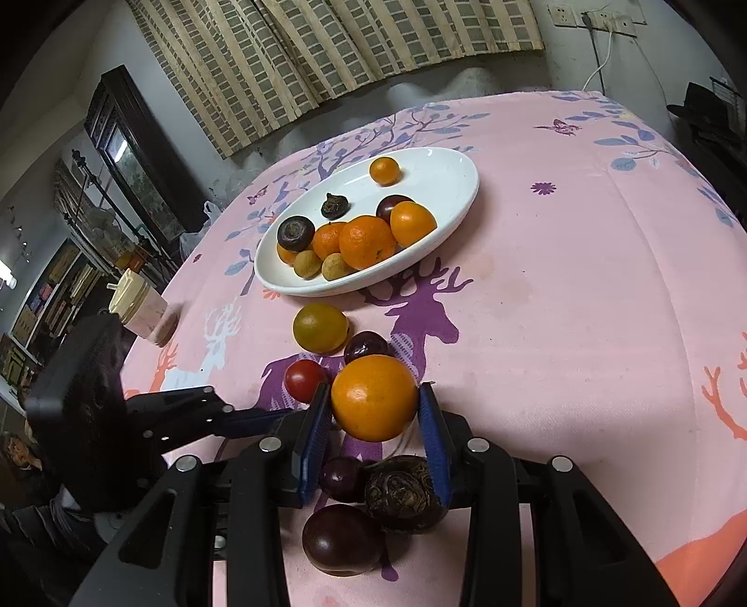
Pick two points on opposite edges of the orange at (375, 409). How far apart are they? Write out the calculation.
Actual span: about 3.6 cm
Edge pixels: (371, 355), (378, 442)
Span in the image = sqrt((378 - 371)^2 + (442 - 355)^2) = 87 px
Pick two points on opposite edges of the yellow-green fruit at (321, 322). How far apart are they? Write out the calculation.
Actual span: about 3.6 cm
Edge pixels: (312, 352), (328, 304)
Span in the image = sqrt((328 - 312)^2 + (352 - 304)^2) = 51 px
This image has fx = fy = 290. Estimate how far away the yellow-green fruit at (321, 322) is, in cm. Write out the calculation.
Distance = focal length * actual span / span in the image = 290 * 3.6 / 51 = 20.5 cm
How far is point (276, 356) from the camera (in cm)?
23.9
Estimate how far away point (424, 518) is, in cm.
11.0
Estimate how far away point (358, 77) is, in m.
0.690
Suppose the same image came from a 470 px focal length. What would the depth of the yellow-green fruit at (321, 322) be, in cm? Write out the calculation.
Distance = focal length * actual span / span in the image = 470 * 3.6 / 51 = 33.2 cm
